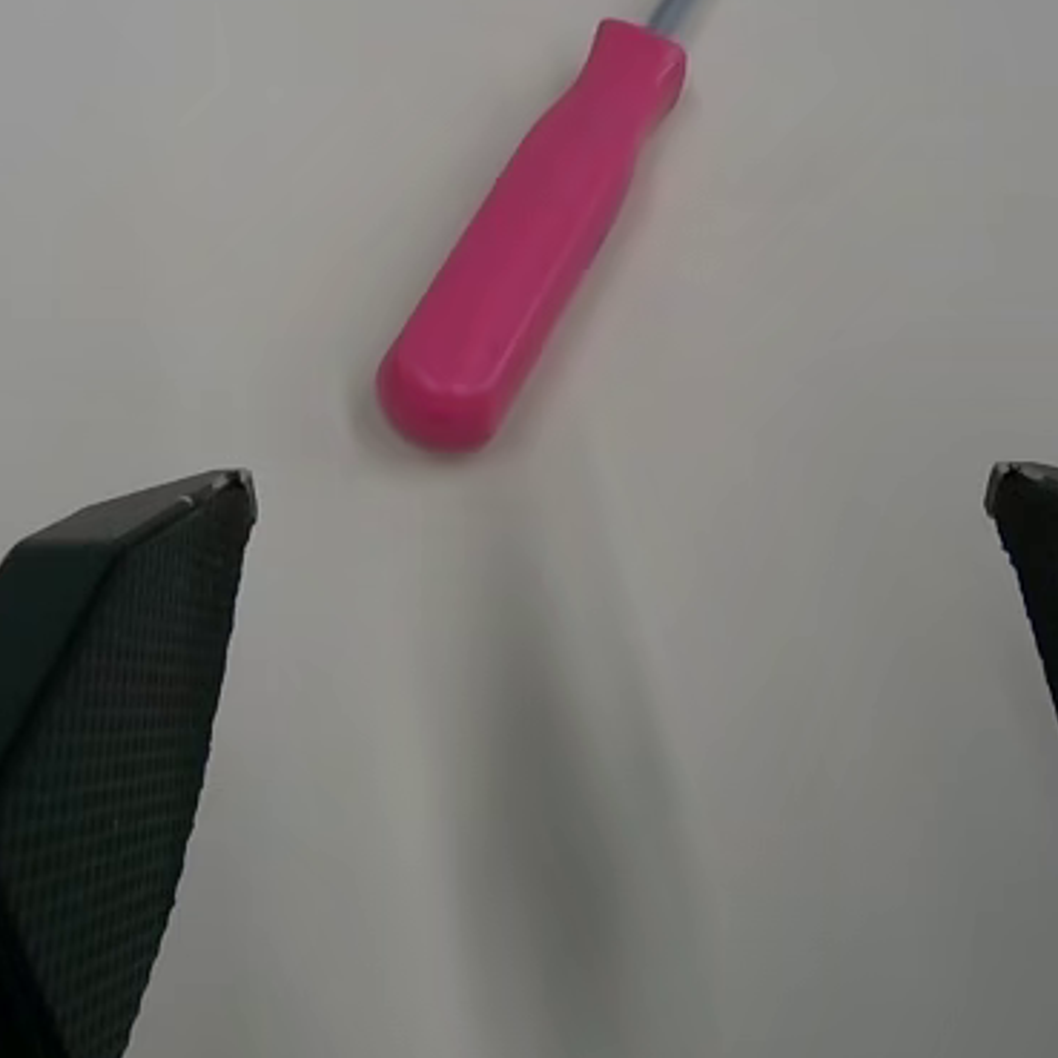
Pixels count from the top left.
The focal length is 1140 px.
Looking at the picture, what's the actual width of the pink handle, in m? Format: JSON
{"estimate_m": 0.020}

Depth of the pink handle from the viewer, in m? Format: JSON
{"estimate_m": 0.175}

